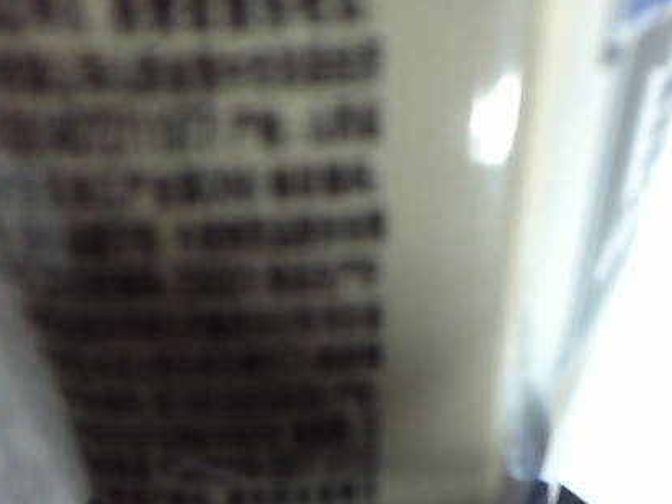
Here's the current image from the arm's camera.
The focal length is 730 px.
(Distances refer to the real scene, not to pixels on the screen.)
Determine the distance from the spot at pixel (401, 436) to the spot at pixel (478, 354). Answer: Approx. 0.9 cm.
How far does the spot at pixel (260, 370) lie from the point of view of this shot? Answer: Approx. 5.7 cm.
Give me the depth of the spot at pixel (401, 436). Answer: Approx. 6.1 cm.
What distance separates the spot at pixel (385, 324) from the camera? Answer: Approx. 5.6 cm.
